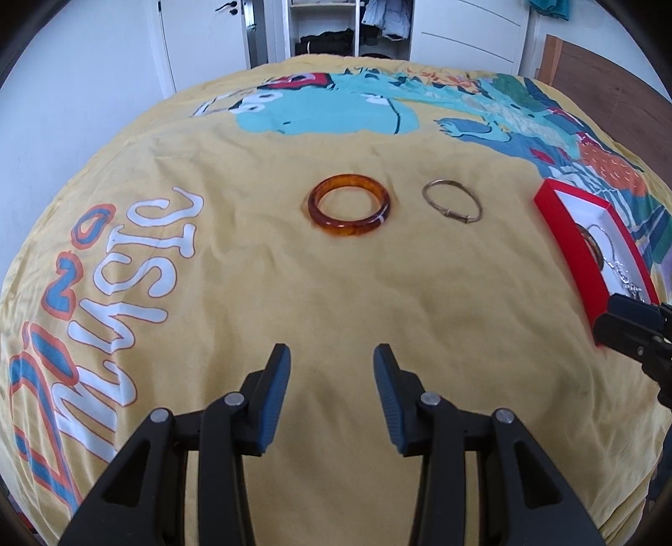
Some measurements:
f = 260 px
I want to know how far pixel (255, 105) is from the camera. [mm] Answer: Estimated at 404 mm.
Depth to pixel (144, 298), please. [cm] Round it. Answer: Somewhere near 17 cm.
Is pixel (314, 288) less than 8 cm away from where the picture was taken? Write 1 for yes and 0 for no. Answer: 0
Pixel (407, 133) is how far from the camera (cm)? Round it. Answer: Roughly 32 cm.
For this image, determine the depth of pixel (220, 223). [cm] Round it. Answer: Depth: 22 cm.
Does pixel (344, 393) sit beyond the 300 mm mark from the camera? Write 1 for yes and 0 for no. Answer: 0
